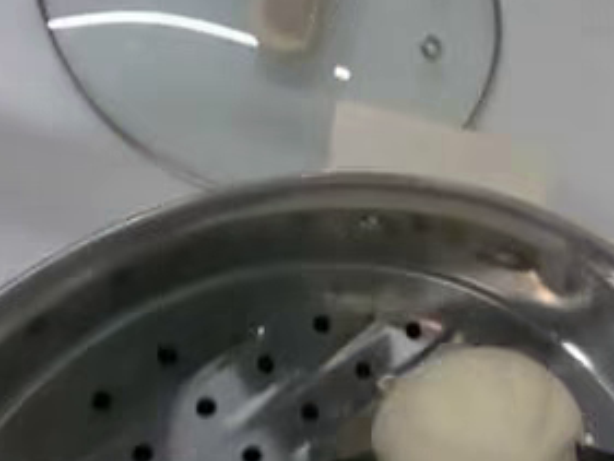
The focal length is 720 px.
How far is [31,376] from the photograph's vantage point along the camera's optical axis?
23.5 centimetres

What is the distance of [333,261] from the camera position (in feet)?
0.845

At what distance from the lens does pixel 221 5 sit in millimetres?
479

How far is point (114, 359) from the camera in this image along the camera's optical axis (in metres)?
0.249

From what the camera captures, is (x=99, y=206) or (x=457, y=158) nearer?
(x=457, y=158)

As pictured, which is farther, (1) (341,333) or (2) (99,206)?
(2) (99,206)

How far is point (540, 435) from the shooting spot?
216 millimetres

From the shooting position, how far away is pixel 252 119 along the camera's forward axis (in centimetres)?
45.5

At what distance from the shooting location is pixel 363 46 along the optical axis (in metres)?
0.481

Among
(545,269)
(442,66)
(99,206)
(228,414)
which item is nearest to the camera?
(545,269)

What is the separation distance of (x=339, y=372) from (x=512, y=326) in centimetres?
6.6

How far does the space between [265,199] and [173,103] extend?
0.235 metres

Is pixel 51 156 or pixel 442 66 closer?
pixel 51 156

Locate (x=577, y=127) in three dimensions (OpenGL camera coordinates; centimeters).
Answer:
(18.7, 7.2, -48.2)

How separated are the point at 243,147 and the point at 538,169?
23.8 cm

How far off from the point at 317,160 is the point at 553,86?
178mm

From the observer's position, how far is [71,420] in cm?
24.4

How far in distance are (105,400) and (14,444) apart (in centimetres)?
3.0

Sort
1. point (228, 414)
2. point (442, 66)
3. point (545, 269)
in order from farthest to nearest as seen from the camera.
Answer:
point (442, 66)
point (228, 414)
point (545, 269)

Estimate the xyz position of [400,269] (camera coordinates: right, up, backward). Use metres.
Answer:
(0.034, -0.014, -0.256)

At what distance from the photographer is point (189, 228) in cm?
23.3

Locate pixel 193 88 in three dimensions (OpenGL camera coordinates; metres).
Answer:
(-0.064, 0.083, -0.458)
